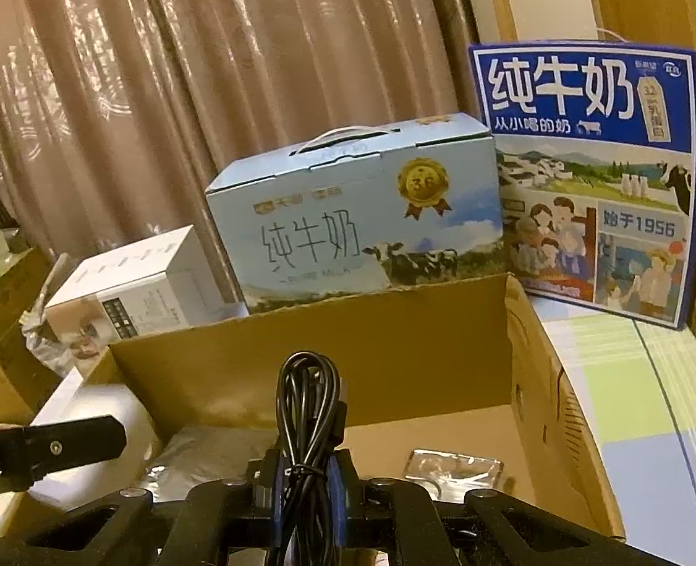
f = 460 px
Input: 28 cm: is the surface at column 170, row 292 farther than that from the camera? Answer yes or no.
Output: yes
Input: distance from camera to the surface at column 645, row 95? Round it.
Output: ~32 cm
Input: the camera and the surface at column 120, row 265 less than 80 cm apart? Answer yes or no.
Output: yes
